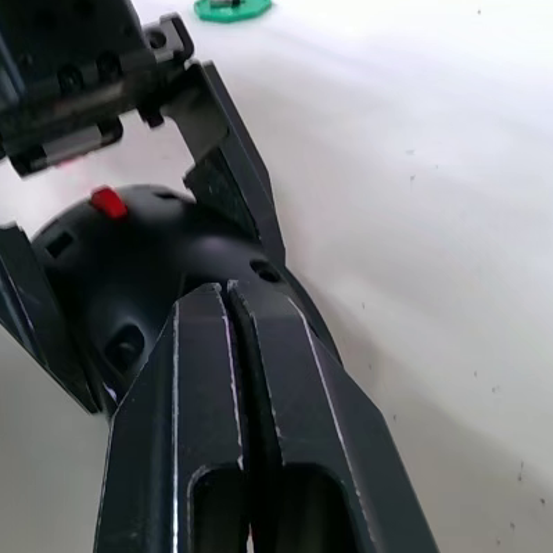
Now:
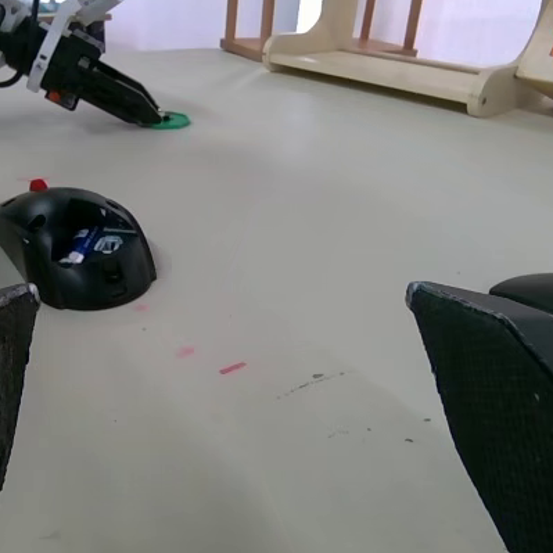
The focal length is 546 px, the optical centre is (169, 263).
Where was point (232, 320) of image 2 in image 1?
[529, 501]
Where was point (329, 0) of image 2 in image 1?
out of view
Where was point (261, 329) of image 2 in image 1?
out of view
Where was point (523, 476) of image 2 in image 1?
on the gripper
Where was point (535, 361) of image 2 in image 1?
on the gripper
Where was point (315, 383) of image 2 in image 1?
out of view
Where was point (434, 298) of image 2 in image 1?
on the gripper
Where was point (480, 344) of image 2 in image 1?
on the gripper
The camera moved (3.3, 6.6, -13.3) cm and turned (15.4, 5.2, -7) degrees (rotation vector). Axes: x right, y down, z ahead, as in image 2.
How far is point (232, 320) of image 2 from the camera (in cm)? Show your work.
In image 1: (529, 501)
Lens distortion: too large to triangulate
Estimated depth: about 23.7 cm
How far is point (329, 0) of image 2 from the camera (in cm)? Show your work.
In image 1: out of view, so can't triangulate
Estimated depth: about 75.8 cm
